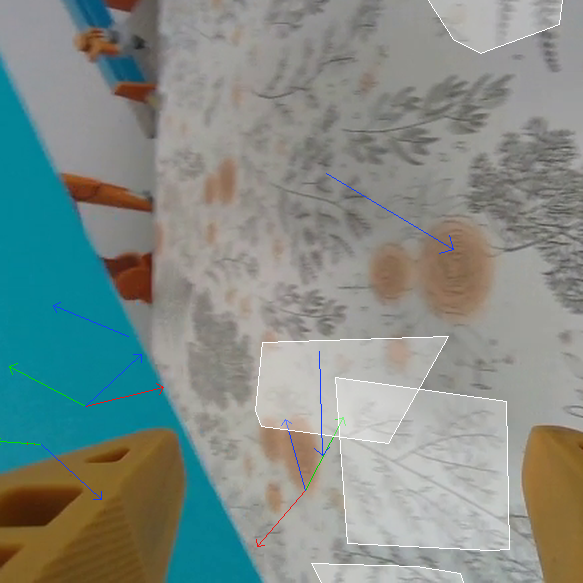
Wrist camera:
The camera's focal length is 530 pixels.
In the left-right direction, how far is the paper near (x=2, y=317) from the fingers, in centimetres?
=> Left by 8.8 centimetres.
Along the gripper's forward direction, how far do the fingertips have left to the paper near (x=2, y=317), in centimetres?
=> 4.2 centimetres.
